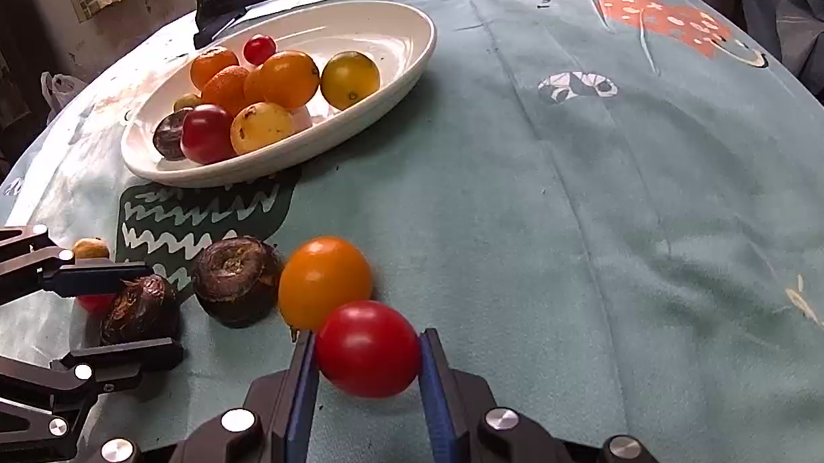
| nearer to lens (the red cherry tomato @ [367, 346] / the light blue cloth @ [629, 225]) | the red cherry tomato |
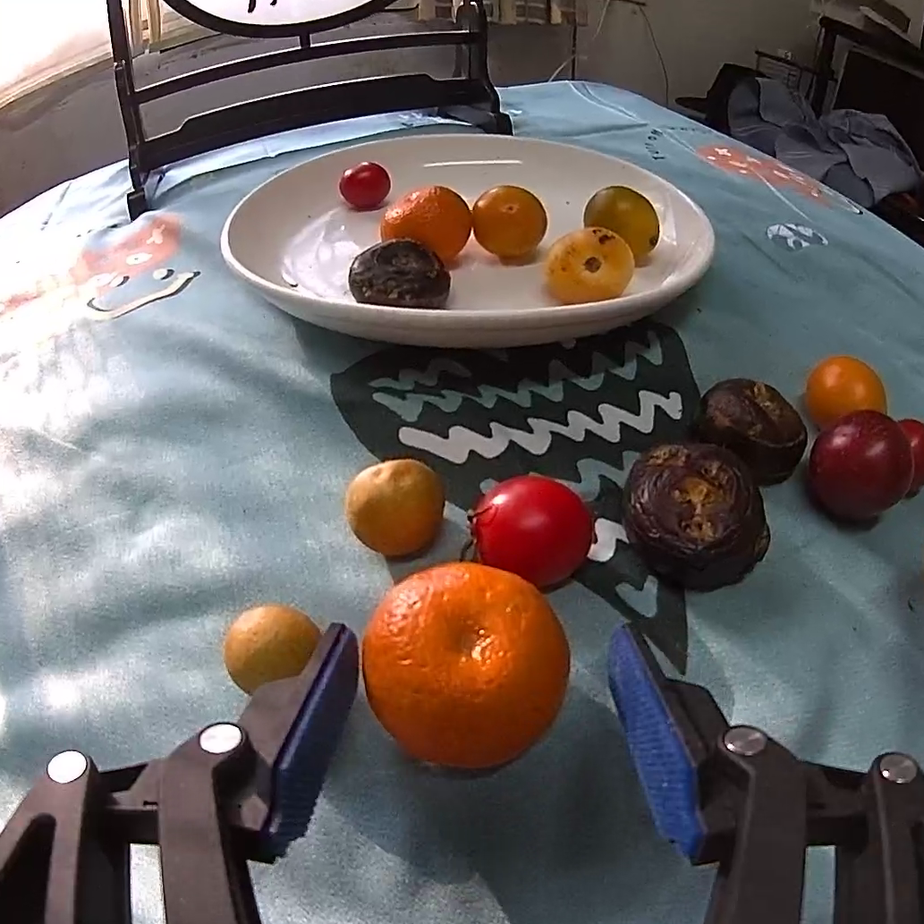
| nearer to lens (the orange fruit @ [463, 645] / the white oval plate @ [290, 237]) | the orange fruit |
